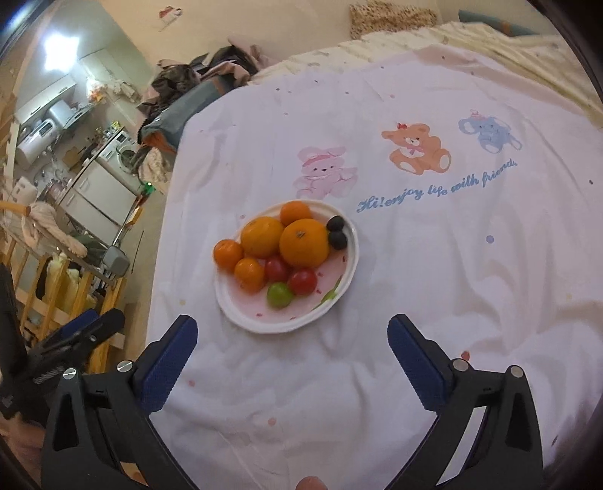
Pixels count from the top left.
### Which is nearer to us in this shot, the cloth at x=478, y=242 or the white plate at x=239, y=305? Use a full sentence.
Of the cloth at x=478, y=242 and the white plate at x=239, y=305, the shallower in depth is the cloth.

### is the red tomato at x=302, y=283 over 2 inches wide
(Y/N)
N

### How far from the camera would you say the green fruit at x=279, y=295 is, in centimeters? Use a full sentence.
The z-distance from the camera to the green fruit at x=279, y=295 is 26.6 centimeters.

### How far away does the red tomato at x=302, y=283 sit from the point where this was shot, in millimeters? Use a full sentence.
Measured from the camera, the red tomato at x=302, y=283 is 264 millimeters away.

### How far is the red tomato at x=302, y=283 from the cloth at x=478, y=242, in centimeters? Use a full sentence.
A string stretched from the red tomato at x=302, y=283 to the cloth at x=478, y=242 would measure 21.4 centimeters.

